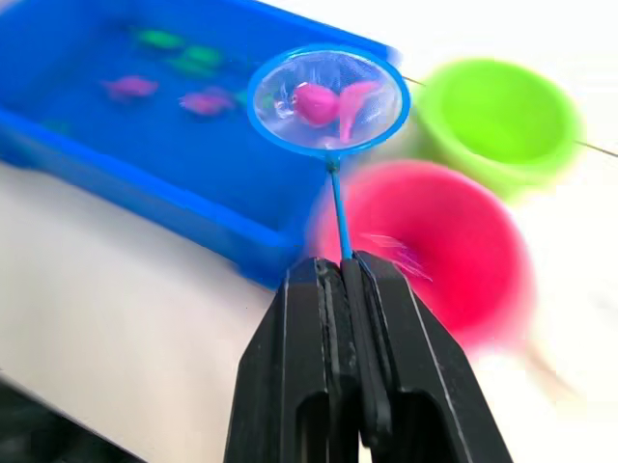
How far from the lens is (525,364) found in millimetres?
251

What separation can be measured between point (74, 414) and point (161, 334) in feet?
0.209

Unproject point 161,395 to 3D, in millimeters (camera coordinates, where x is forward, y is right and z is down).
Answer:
(229, -89, 102)

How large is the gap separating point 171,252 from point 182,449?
12.6cm

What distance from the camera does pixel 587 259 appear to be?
293mm

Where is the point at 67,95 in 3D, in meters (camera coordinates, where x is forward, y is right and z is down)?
(0.326, -0.209, -0.115)

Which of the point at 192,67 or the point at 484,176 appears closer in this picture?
the point at 484,176

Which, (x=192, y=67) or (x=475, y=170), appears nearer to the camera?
(x=475, y=170)

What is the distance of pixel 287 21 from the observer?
0.311 meters

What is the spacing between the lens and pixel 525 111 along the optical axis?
0.290 metres

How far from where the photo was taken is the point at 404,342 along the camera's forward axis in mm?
61

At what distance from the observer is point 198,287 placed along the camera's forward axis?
26.0 centimetres

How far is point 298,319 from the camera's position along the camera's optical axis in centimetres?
6.6

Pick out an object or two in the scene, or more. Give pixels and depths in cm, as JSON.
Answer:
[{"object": "pink fish", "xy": [323, 102], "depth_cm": 18.3}]

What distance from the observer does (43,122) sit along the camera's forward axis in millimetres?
313

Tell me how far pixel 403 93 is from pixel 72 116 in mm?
281

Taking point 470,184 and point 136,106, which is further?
point 136,106
